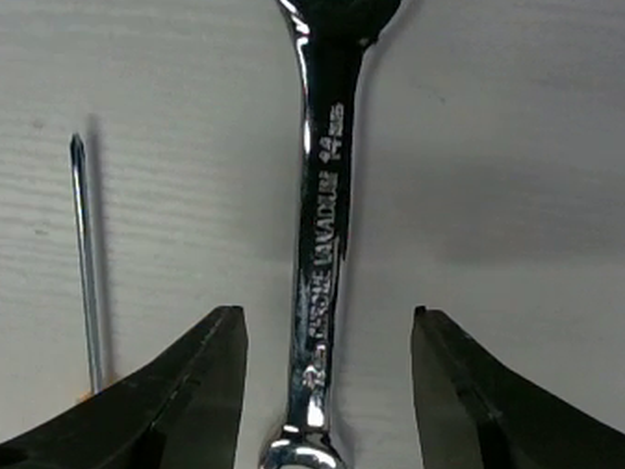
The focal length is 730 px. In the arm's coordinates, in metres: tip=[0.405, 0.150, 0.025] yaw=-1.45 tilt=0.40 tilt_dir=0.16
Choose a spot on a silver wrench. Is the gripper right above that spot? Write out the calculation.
Silver wrench: pixel (329, 151)
Spot straight below the gripper: (328, 283)
Error right in the picture ≈ 0.001 m
Error up in the picture ≈ 0.031 m
Picture right, in the arm's axes = (cos(yaw), sin(yaw)) = (cos(-1.45), sin(-1.45)) = (0.121, -0.993)
Picture up, in the arm's axes = (-sin(yaw), cos(yaw)) = (0.993, 0.121)
Move = error right × picture right + error up × picture up = 0.001 × (0.121, -0.993) + 0.031 × (0.993, 0.121) = (0.031, 0.003) m
New position = tip + move = (0.405, 0.150) + (0.031, 0.003) = (0.436, 0.153) m
Length of the move = √(0.031² + 0.003²) = 0.031 m
Lined up (within 0.02 m)? 0.031 ≥ 0.02, so no
